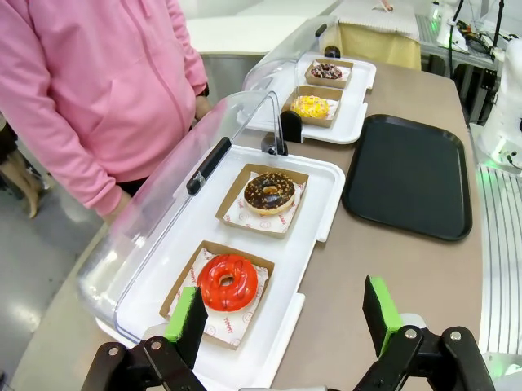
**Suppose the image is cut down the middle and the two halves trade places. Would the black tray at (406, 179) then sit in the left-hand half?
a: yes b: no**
a: yes

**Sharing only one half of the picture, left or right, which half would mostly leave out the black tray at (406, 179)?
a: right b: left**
b: left

